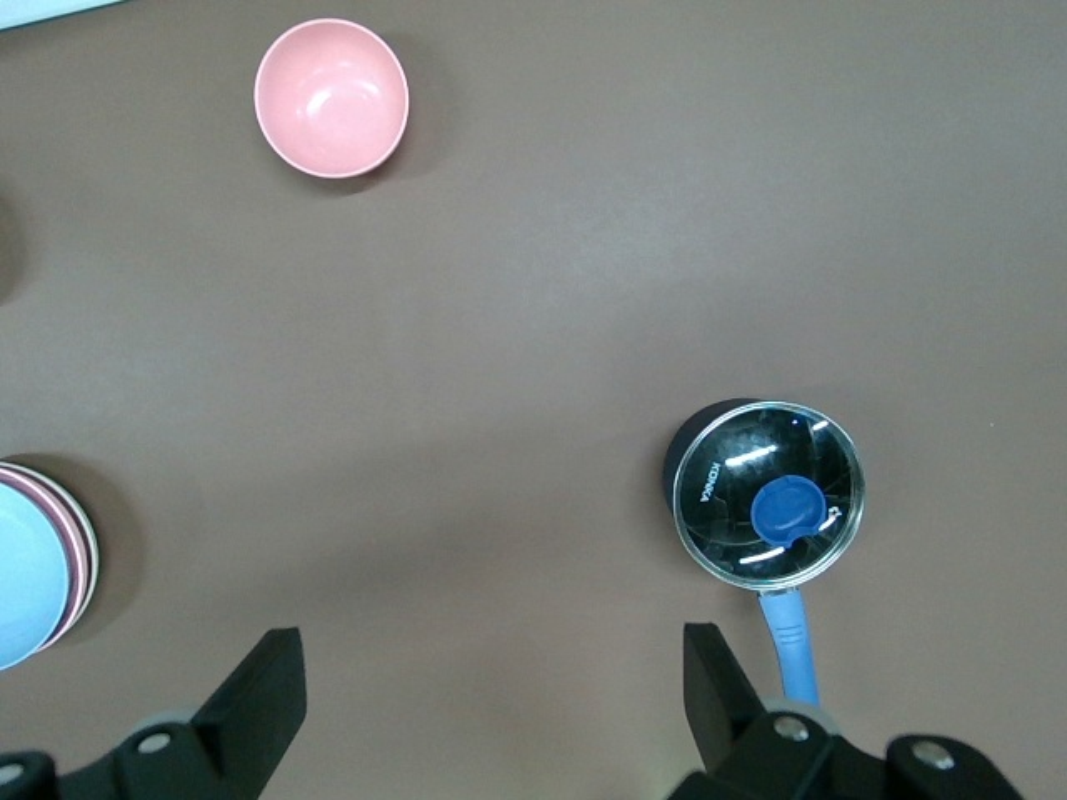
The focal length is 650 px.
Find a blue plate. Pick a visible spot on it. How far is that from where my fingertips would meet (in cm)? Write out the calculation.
Where the fingertips would meet: at (495, 637), depth: about 16.4 cm
Blue plate: at (19, 585), depth: about 62.0 cm
Forward = object depth - fingertip depth = 62.0 - 16.4 = 45.6 cm
Right of the fingertips: about -49.2 cm
Down from the fingertips: about 11.8 cm
Straight-line distance = sqrt(forward^2 + right^2 + down^2) = sqrt(45.6^2 + (-49.2)^2 + 11.8^2) = 68.1 cm
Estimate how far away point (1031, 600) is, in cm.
67.2
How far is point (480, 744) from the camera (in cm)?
69.6
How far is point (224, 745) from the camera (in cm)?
11.4
